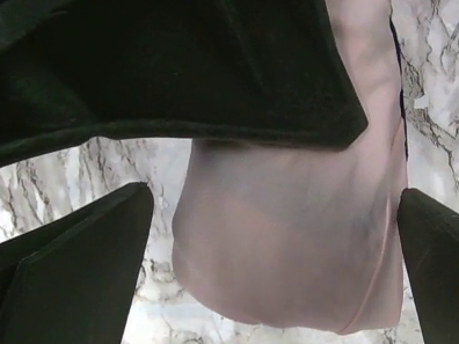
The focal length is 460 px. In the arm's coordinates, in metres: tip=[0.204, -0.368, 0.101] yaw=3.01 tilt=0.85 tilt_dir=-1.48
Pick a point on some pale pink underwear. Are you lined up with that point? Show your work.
Pale pink underwear: at (296, 232)
Spot straight below the gripper: (267, 200)
Offset right in the picture ≈ 0.016 m
Offset up in the picture ≈ -0.004 m
Picture right, in the arm's axes = (cos(yaw), sin(yaw)) = (cos(3.01), sin(3.01)) = (-0.991, 0.131)
Picture up, in the arm's axes = (-sin(yaw), cos(yaw)) = (-0.131, -0.991)
Move = offset right × picture right + offset up × picture up = 0.016 × (-0.991, 0.131) + (-0.004) × (-0.131, -0.991) = (-0.015, 0.006) m
New position = tip + move = (0.204, -0.368) + (-0.015, 0.006) = (0.189, -0.362) m
Distance to move = √((-0.015)² + 0.006²) = 0.016 m
Lined up (within 0.02 m)? 0.016 < 0.02, so yes
